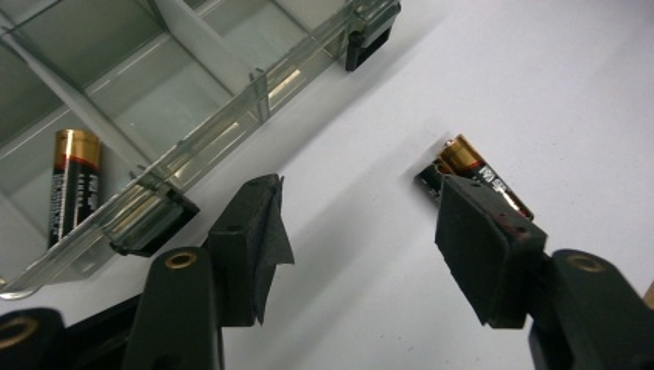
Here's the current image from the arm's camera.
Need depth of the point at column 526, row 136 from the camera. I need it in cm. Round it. 17cm
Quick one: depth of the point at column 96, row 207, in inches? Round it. 5in
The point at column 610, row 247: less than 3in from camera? no
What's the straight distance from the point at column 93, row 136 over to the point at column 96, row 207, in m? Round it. 0.03m
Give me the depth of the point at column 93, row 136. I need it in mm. 130mm
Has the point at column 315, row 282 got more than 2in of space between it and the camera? yes
